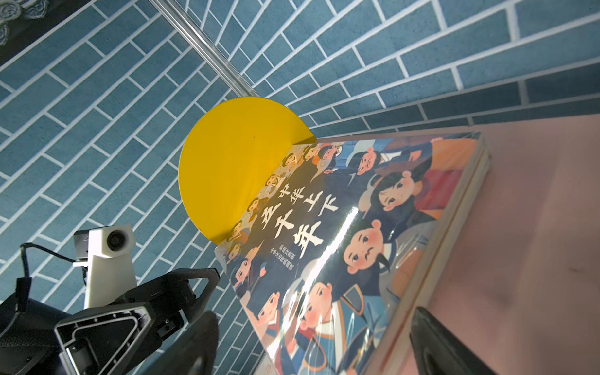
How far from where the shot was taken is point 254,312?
16.7 centimetres

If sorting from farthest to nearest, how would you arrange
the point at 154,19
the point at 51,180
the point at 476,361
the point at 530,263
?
the point at 154,19, the point at 51,180, the point at 530,263, the point at 476,361

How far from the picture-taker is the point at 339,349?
108 mm

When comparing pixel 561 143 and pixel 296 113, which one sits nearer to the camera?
pixel 561 143

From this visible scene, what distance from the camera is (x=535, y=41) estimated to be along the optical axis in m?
0.222

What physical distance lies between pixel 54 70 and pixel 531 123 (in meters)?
0.718

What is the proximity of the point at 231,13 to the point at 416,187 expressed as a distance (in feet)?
1.679

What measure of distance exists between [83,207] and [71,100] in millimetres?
202

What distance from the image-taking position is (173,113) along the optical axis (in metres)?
0.566

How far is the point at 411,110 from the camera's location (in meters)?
0.377

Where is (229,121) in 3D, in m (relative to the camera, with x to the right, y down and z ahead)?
(-0.088, -0.077, 0.285)

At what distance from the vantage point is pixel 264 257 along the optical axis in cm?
20.3

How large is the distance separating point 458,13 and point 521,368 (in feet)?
1.022

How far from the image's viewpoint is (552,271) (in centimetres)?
9.2

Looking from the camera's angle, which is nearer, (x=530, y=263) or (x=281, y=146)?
(x=530, y=263)

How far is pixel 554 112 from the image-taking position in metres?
0.256

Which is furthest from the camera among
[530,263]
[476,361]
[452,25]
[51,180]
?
[51,180]

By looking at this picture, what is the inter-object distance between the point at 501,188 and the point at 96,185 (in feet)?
2.192

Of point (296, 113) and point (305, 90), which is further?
point (296, 113)

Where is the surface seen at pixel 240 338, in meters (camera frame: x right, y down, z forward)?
(-0.186, 0.448, 0.697)

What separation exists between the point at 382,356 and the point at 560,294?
0.079 meters

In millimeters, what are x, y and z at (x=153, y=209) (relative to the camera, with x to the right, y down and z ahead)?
(-356, 52, 555)

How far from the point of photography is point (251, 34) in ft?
1.563
